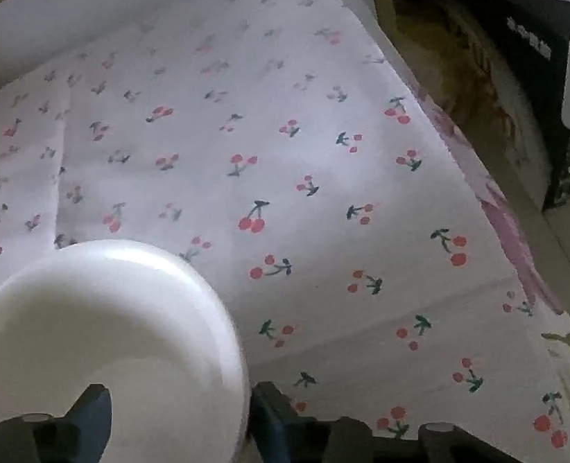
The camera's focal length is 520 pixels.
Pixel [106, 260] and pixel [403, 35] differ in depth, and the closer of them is pixel [106, 260].
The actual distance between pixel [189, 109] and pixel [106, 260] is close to 6.2 in.
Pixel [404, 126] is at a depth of 9.4 in.
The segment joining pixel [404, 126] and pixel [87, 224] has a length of 6.6 in.
